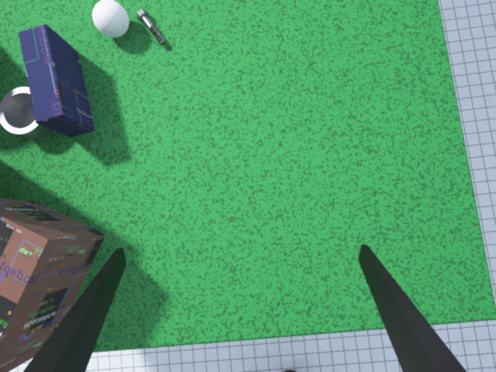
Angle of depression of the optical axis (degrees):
82
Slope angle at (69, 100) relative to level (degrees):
90
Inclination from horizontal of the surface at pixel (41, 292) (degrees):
90
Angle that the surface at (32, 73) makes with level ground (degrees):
0
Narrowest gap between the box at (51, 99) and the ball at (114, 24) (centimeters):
3
